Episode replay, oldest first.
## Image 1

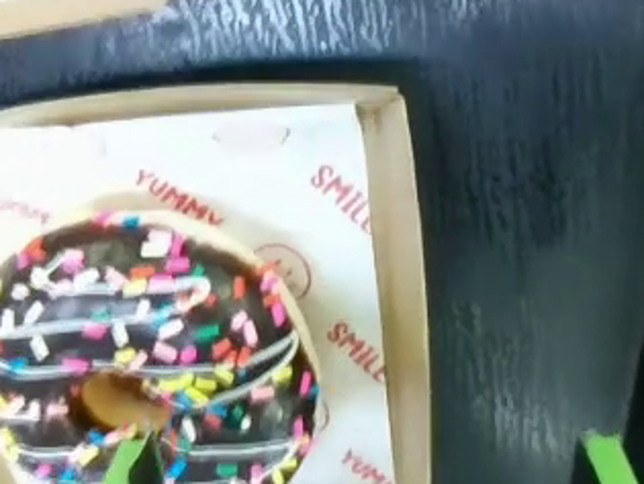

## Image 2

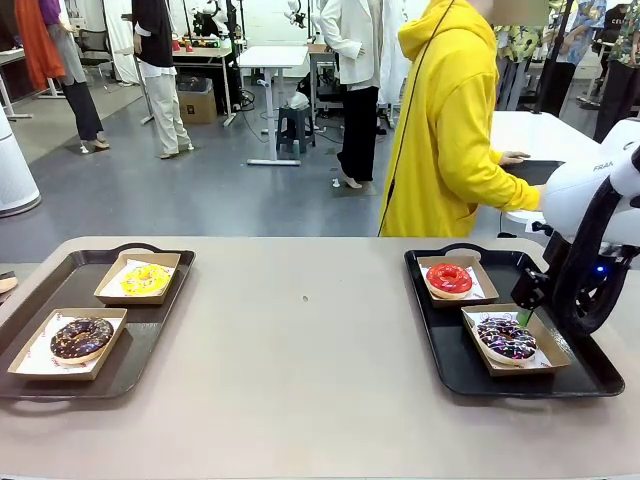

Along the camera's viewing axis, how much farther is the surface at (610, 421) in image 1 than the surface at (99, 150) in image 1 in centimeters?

4.1 centimeters

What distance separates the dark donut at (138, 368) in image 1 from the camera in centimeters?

17.4 centimeters

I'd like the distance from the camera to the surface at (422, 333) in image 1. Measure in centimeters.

18.4 centimeters

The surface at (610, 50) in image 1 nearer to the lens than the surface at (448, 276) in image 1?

Yes

